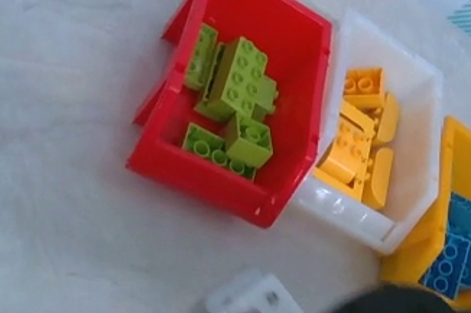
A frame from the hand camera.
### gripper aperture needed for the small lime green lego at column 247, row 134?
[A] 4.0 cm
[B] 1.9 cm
[A] 4.0 cm

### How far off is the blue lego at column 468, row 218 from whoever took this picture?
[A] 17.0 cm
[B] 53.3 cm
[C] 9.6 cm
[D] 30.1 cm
[B] 53.3 cm

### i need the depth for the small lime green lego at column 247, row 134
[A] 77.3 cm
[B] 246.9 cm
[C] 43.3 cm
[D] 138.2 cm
[C] 43.3 cm

